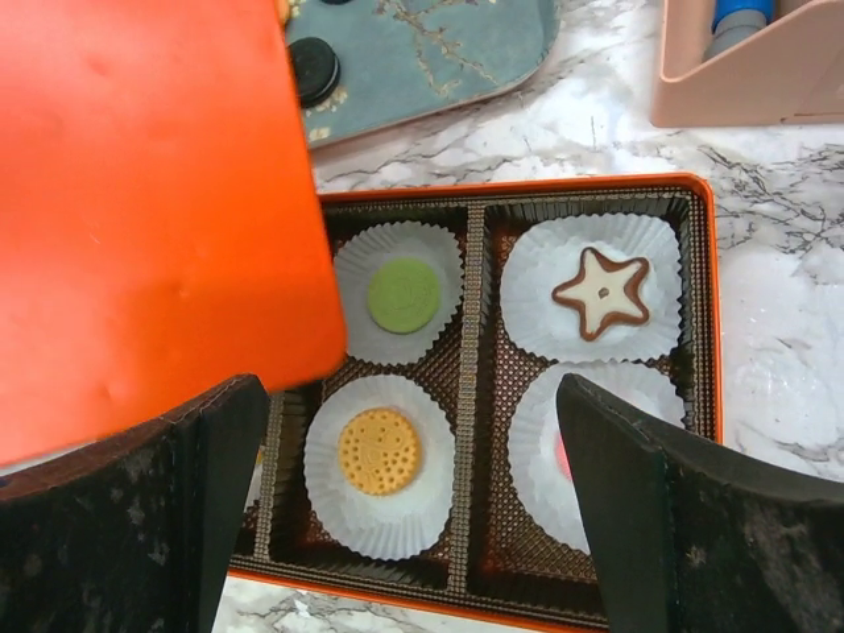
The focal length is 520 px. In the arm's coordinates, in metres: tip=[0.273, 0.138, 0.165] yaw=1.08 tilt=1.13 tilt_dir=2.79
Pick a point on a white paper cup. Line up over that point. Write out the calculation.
White paper cup: pixel (363, 336)
Going straight down, the gripper lands at: (480, 411)
Offset right in the image ≈ -0.075 m
Offset up in the image ≈ 0.049 m
Image right, in the arm's axes = (cos(yaw), sin(yaw)) = (cos(1.08), sin(1.08)) = (0.471, 0.882)
Image up, in the arm's axes = (-sin(yaw), cos(yaw)) = (-0.882, 0.471)
Move = offset right × image right + offset up × image up = -0.075 × (0.471, 0.882) + 0.049 × (-0.882, 0.471) = (-0.079, -0.043) m
Goal = tip + move = (0.273, 0.138) + (-0.079, -0.043) = (0.194, 0.095) m
Distance to move = √((-0.079)² + (-0.043)²) = 0.090 m
Lined up before moving (within 0.02 m)? 0.090 ≥ 0.02, so no
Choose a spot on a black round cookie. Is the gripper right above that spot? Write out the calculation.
Black round cookie: pixel (313, 66)
Going straight down, the gripper lands at: (480, 411)
Offset right in the image ≈ -0.107 m
Offset up in the image ≈ 0.235 m
Image right, in the arm's axes = (cos(yaw), sin(yaw)) = (cos(1.08), sin(1.08)) = (0.471, 0.882)
Image up, in the arm's axes = (-sin(yaw), cos(yaw)) = (-0.882, 0.471)
Move = offset right × image right + offset up × image up = -0.107 × (0.471, 0.882) + 0.235 × (-0.882, 0.471) = (-0.258, 0.016) m
Goal = tip + move = (0.273, 0.138) + (-0.258, 0.016) = (0.015, 0.154) m
Distance to move = √((-0.258)² + 0.016²) = 0.258 m
Lined up (within 0.02 m)? 0.258 ≥ 0.02, so no
